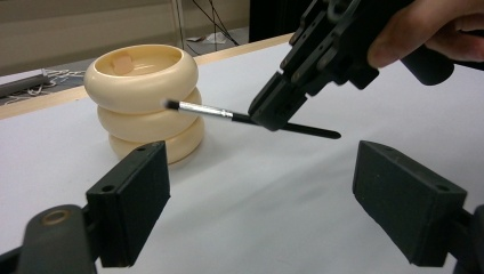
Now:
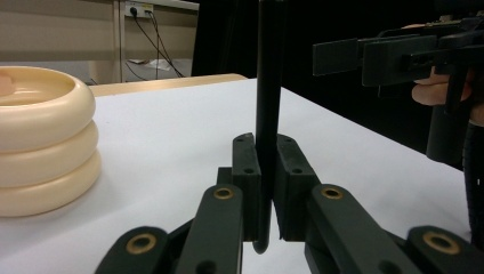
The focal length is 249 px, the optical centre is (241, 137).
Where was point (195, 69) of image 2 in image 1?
[253, 34]
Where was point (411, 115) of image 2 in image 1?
out of view
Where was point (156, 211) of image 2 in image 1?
[258, 160]
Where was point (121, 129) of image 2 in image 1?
[210, 95]
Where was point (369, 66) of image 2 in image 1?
moved
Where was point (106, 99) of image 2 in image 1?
hidden
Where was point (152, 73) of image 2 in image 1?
[210, 48]
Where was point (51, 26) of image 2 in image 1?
[123, 19]
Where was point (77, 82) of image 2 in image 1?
[182, 52]
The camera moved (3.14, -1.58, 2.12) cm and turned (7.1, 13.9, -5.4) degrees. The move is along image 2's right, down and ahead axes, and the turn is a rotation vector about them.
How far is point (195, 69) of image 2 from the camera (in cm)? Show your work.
Match in image 1: (253, 34)
Lens distortion: small
Corrected for the turn = (253, 34) rotated by (-7.1, -13.9, 5.4) degrees = (201, 66)
Shift in x = 201 − 195 = 6 px, too small to triangulate
Depth ≈ 154.1 cm
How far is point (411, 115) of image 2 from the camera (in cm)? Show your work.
Match in image 1: out of view, so can't triangulate
Depth ≈ 83.2 cm
